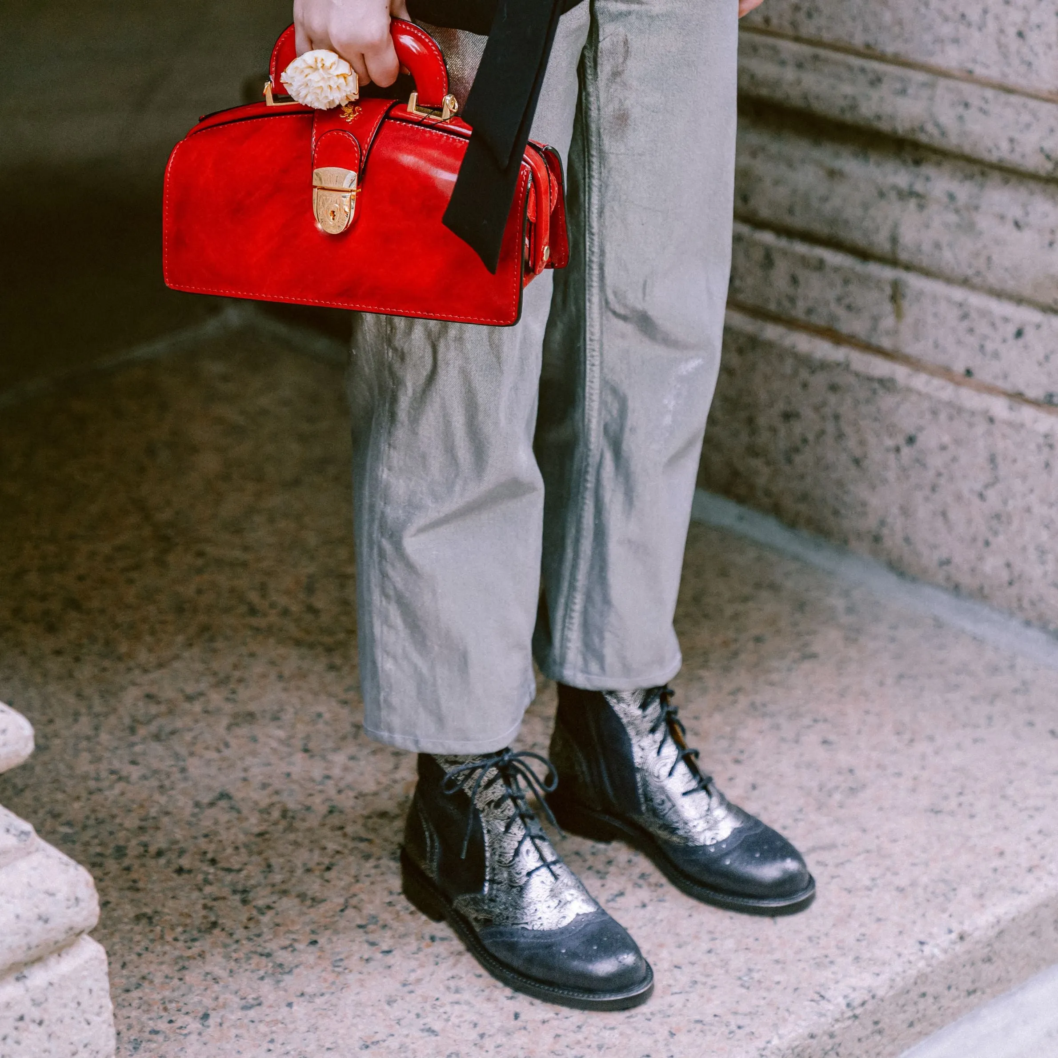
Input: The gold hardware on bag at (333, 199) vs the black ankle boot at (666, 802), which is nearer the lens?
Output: gold hardware on bag
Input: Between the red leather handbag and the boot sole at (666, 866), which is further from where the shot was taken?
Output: boot sole
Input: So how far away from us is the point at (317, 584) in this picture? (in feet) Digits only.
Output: 8.2
